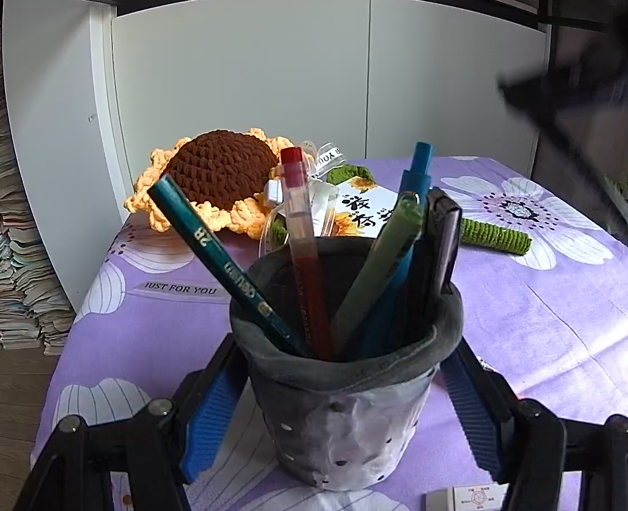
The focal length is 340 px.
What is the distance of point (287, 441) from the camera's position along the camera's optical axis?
0.359 ft

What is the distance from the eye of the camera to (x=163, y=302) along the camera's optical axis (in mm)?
249

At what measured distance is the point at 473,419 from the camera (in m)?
0.079

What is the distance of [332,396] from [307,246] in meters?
0.052

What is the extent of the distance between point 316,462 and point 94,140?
65.2cm

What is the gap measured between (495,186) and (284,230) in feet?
1.083

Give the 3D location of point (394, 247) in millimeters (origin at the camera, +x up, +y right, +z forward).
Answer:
(2, 23, 96)

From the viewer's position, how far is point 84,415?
15.6 cm

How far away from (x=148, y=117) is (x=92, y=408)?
587mm

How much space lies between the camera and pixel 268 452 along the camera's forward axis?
0.489 feet

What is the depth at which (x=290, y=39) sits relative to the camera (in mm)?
556

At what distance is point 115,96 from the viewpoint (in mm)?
533

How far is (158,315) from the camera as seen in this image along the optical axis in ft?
0.774

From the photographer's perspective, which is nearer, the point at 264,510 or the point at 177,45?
the point at 264,510

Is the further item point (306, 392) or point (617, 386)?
point (617, 386)

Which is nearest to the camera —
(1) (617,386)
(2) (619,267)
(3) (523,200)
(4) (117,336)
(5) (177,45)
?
(1) (617,386)

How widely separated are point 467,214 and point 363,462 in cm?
31.5

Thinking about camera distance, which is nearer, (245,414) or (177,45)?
(245,414)

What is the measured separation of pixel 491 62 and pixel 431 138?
254 mm

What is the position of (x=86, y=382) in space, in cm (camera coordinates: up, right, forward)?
(-8.3, -15.5, 17.8)

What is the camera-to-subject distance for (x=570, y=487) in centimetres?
10.5

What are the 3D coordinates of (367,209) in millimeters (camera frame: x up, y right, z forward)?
(41, 48, 301)

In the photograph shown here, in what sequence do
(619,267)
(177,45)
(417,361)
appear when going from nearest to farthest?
(417,361)
(619,267)
(177,45)
